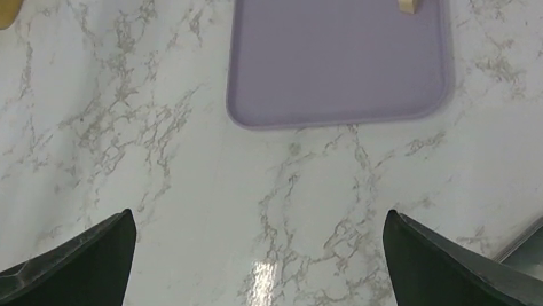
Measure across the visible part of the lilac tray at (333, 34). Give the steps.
Real size ≈ 22.8 cm
Opposite edges: (235, 6), (443, 6)
Size in the image = 443 - 235 = 208 px
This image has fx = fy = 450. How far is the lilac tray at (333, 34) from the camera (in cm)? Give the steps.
Distance from the camera = focal length × real size / size in the image = 450 × 22.8 / 208 = 49.3 cm
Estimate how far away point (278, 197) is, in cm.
44.0
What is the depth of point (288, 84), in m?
0.47
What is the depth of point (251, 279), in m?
0.43
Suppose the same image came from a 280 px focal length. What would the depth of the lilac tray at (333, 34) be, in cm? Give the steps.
Distance from the camera = focal length × real size / size in the image = 280 × 22.8 / 208 = 30.7 cm
